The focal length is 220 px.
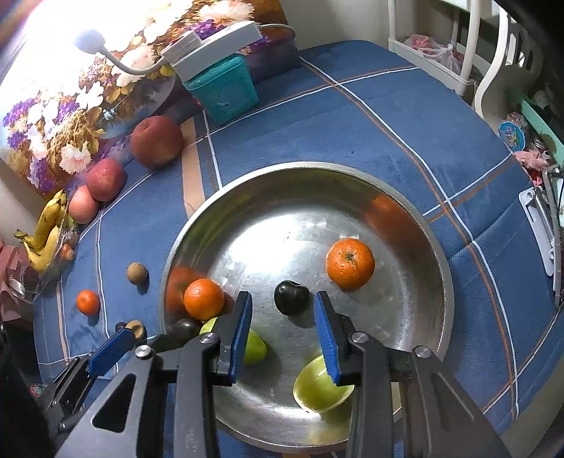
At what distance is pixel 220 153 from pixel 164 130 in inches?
3.50

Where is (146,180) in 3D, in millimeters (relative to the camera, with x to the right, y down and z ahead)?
(-199, -91, 265)

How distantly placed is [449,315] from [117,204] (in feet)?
1.392

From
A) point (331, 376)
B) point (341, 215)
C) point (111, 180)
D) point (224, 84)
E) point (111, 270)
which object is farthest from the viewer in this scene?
point (111, 180)

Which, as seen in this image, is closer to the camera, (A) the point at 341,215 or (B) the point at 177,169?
(A) the point at 341,215

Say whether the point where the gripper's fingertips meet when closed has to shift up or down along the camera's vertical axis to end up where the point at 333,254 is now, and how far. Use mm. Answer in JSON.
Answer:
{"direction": "up", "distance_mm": 28}

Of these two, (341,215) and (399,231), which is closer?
(399,231)

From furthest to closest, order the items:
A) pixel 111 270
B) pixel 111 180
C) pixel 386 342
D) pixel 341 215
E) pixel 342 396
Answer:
pixel 111 180 → pixel 111 270 → pixel 341 215 → pixel 386 342 → pixel 342 396

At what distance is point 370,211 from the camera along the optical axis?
162mm

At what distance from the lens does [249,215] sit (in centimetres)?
19.3

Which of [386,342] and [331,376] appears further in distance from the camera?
[386,342]

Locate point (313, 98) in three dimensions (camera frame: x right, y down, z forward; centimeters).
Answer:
(4.3, -18.9, 23.8)

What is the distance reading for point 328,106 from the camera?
0.227 meters

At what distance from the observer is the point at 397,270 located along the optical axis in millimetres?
153

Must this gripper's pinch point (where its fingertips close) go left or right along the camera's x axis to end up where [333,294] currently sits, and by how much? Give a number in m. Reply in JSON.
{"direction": "right", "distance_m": 0.041}

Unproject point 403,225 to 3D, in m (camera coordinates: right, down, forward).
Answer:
(0.092, -0.013, 0.144)

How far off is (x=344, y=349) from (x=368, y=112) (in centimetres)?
25.5

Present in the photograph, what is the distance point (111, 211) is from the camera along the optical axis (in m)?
0.270

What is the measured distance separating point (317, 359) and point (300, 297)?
0.152 feet

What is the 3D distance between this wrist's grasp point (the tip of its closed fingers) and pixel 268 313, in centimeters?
5.1

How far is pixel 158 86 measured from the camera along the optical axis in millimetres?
227

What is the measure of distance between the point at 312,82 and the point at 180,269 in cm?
30.3

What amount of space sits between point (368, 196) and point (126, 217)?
0.306 m

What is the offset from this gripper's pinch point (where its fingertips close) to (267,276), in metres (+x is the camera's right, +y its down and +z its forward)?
(-0.013, -0.007, 0.053)

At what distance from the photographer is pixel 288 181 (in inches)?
7.04

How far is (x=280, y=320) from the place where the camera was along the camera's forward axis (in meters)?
0.169

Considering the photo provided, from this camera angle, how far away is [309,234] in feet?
0.604
